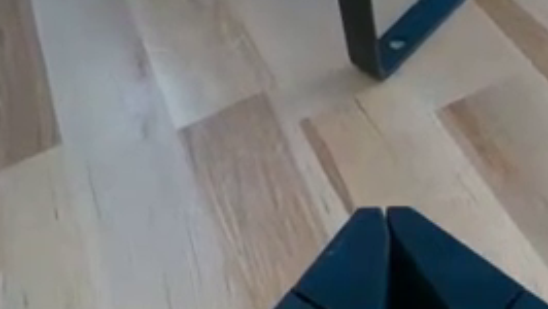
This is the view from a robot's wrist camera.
the spot at pixel <108, 211> distance from viewpoint: 25.5 cm.
the spot at pixel <46, 252> distance from the spot at pixel <112, 153>: 4.5 cm.
point-to-point distance the spot at pixel <87, 252>–the spot at pixel <421, 17>: 15.9 cm.
far object the spot at pixel <474, 279> vs the spot at pixel <112, 153>: The spot at pixel <112, 153>.
